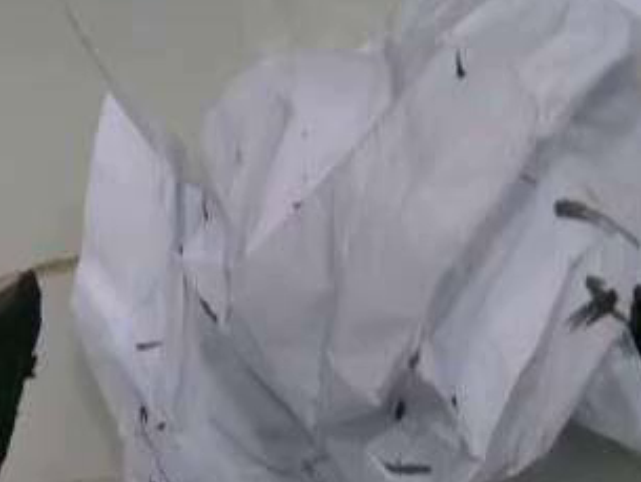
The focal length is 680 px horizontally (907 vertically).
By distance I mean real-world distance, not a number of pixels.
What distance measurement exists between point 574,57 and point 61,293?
13.5cm

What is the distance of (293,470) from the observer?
0.426ft

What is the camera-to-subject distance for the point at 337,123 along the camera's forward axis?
135mm

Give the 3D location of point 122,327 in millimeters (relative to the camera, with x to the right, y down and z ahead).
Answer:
(-44, 14, 149)

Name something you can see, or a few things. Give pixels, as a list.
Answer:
- crumpled white paper (404, 264)

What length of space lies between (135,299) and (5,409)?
5.3 centimetres

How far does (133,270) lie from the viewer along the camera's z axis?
0.155m

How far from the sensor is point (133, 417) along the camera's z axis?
0.469ft

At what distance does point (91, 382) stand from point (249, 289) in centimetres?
6.9

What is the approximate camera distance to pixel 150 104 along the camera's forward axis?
9.26 inches

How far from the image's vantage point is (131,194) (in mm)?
163

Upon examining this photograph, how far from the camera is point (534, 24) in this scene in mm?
131

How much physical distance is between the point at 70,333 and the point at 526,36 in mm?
122

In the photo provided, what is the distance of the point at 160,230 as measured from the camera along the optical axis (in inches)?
6.22

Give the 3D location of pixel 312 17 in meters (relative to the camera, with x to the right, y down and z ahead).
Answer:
(-0.004, -0.062, 0.255)
